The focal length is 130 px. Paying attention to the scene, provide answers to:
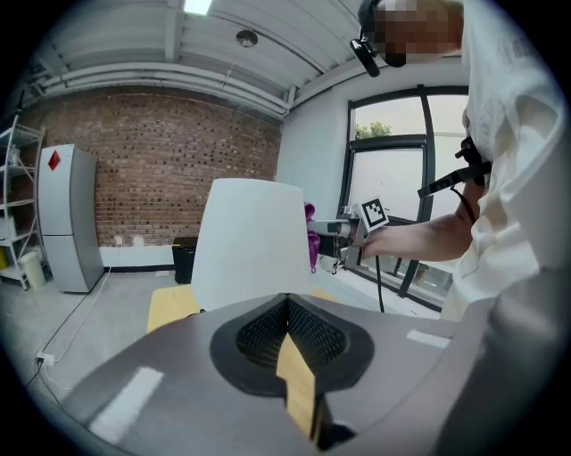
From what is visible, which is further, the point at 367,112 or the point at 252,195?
the point at 367,112

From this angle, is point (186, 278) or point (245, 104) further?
point (245, 104)

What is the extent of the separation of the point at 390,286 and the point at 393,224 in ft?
2.069

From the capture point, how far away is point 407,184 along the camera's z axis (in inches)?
39.62

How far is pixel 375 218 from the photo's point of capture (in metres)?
0.248

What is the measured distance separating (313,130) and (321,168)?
605 millimetres

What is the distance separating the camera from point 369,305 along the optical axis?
101.4 cm

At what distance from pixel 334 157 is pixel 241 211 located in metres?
1.563

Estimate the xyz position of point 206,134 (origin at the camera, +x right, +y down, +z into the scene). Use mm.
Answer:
(-1057, -1250, 1453)

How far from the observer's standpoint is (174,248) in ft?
3.989

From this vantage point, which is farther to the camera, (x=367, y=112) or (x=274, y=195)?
(x=367, y=112)

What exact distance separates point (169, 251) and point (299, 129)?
8.402 feet

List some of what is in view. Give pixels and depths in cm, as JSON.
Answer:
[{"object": "shade", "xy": [250, 258], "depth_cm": 15.1}]

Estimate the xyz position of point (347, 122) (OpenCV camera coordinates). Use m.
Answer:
(0.801, -1.353, 1.381)

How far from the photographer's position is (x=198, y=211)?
1652 mm

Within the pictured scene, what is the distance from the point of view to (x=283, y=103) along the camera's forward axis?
152.4 centimetres

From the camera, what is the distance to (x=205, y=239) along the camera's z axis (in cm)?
16.5

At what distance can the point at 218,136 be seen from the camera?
1550mm
